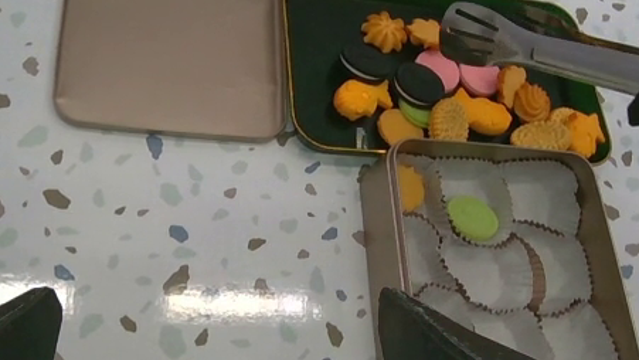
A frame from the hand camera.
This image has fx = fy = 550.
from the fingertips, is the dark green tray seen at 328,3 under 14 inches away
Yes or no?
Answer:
No
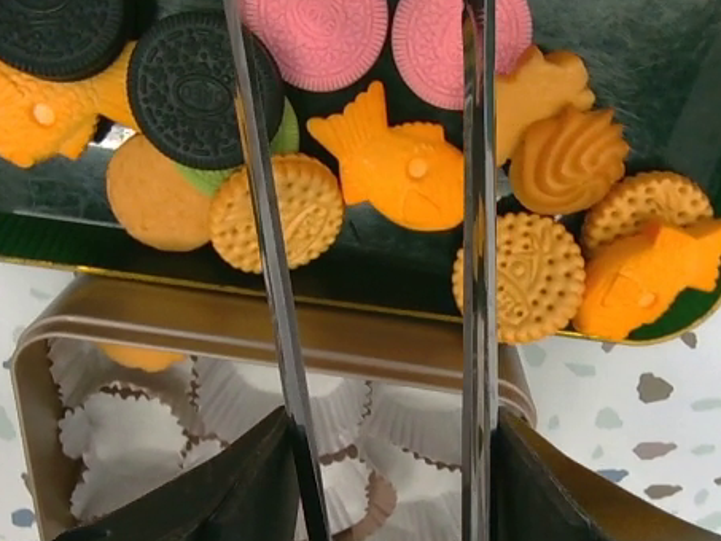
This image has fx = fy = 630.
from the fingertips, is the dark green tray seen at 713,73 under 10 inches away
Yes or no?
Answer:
Yes
